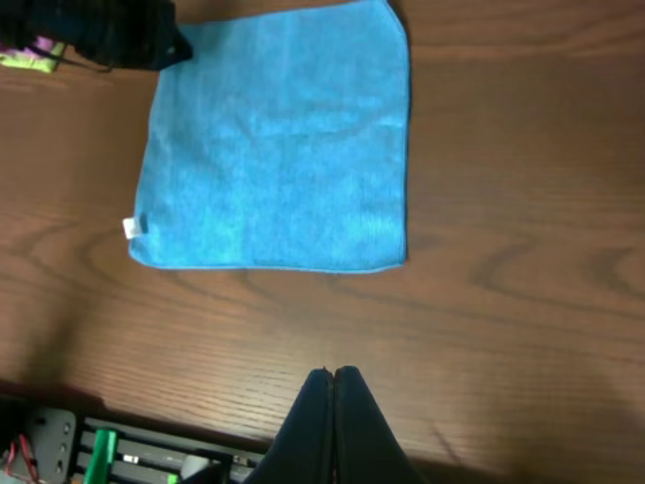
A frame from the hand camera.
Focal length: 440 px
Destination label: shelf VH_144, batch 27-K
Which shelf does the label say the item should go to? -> The item should go to shelf VH_144.
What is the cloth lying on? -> The cloth is lying on a wooden surface.
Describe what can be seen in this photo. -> A blue cloth with a small white tag lies flat on a brown wooden surface. A black mechanical part reaches in at the top left, and dark pointed gripper fingers show at the bottom. A metal rail with a green piece and red wires is in the bottom left corner.
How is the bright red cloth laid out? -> The cloth is blue, not red, and it is laid out flat.
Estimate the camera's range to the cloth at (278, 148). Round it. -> 46 centimeters.
